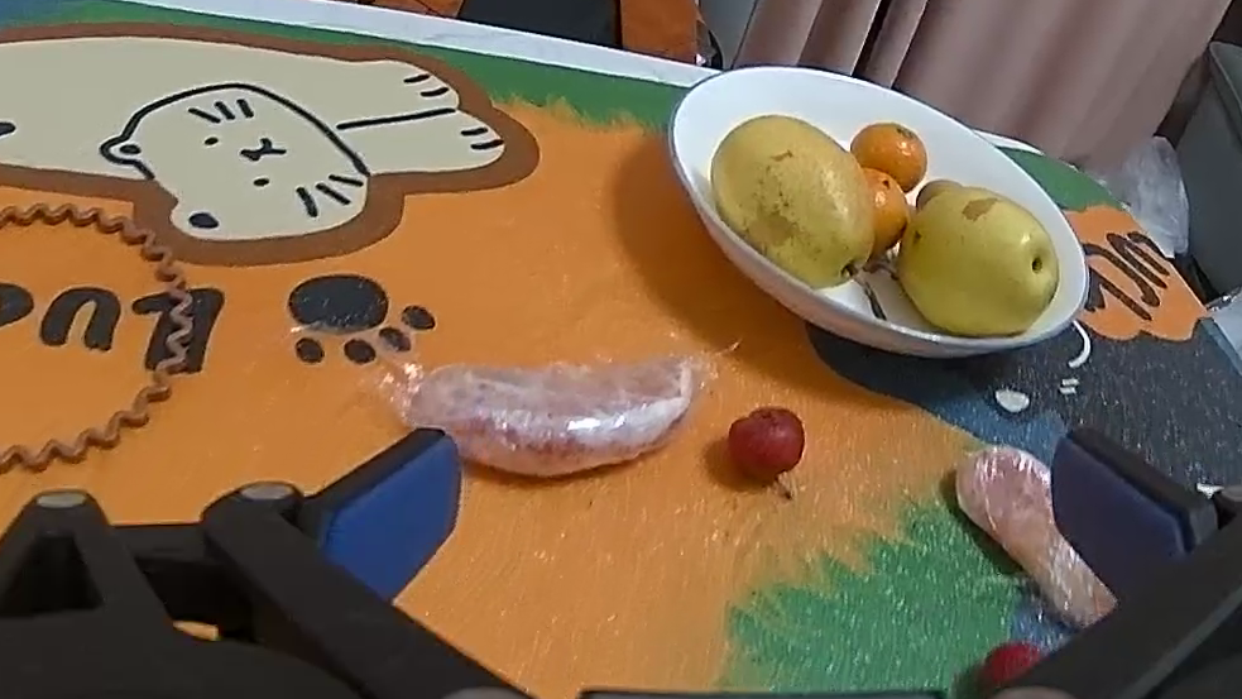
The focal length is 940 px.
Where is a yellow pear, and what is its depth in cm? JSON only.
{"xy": [976, 264], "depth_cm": 36.6}
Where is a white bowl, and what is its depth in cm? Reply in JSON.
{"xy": [772, 87], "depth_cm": 47.5}
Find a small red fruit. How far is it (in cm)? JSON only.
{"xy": [766, 441], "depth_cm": 30.2}
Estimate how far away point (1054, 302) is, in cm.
40.3
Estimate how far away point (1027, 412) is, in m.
0.39
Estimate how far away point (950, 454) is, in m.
0.35
